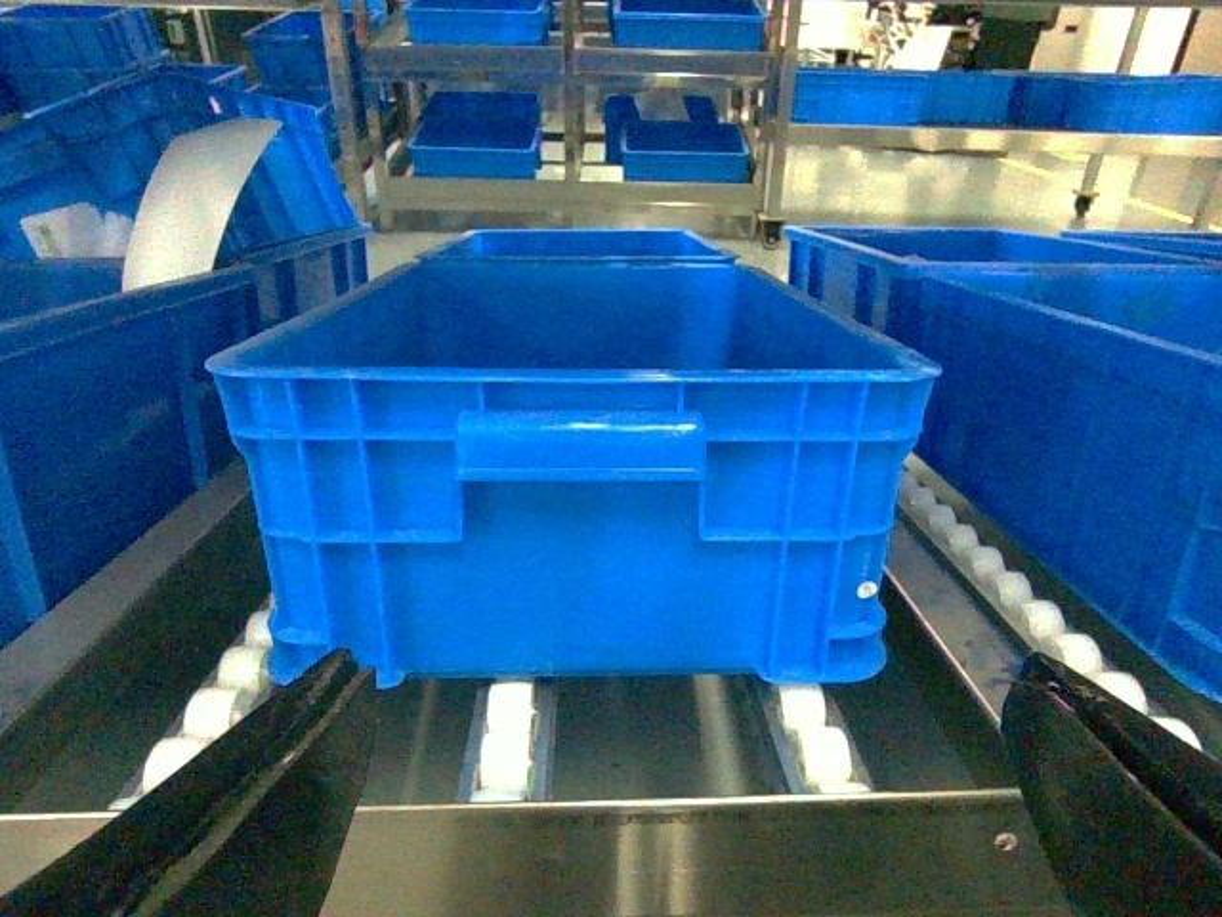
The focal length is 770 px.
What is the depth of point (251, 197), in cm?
75.9
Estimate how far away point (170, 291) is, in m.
0.539
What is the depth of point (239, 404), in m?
0.322
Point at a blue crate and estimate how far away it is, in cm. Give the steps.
Location: (545, 467)
Opposite edges: (252, 473), (901, 467)
Apparent size = sqrt((901 - 252)^2 + (473 - 467)^2) = 649 px
Actual size: about 29.0 cm
Distance = focal length * actual size / apparent size = 770 * 29.0 / 649 = 34.4 cm
